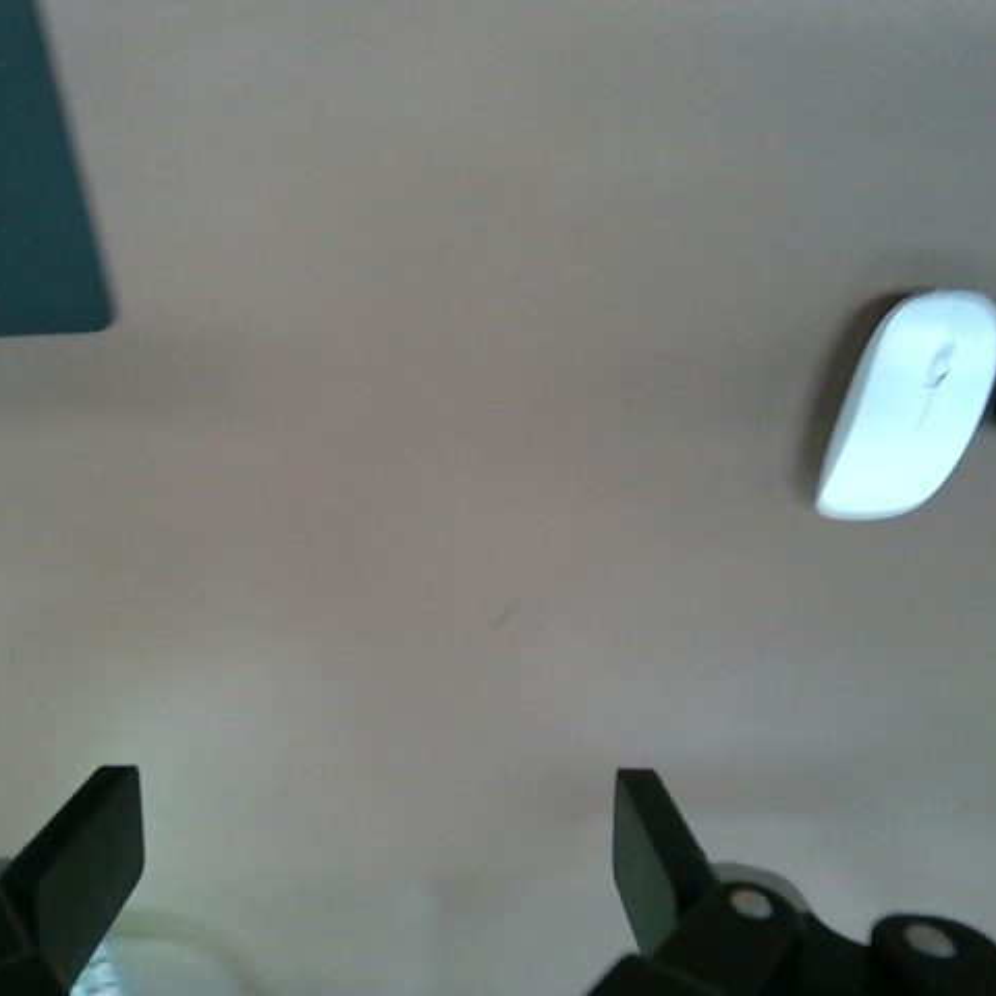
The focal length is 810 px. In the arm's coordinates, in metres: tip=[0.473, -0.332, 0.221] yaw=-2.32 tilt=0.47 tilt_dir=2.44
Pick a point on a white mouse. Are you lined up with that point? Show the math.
White mouse: pixel (916, 399)
Going straight down, the gripper lands at: (387, 376)
Error right in the picture ≈ 0.226 m
Error up in the picture ≈ -0.007 m
Picture right, in the arm's axes = (cos(yaw), sin(yaw)) = (cos(-2.32), sin(-2.32)) = (-0.681, -0.732)
Picture up, in the arm's axes = (-sin(yaw), cos(yaw)) = (0.732, -0.681)
Move = error right × picture right + error up × picture up = 0.226 × (-0.681, -0.732) + (-0.007) × (0.732, -0.681) = (-0.159, -0.161) m
Target = tip + move = (0.473, -0.332) + (-0.159, -0.161) = (0.314, -0.493) m
Length of the move = √((-0.159)² + (-0.161)²) = 0.226 m
Lined up (within 0.02 m)? 0.226 ≥ 0.02, so no
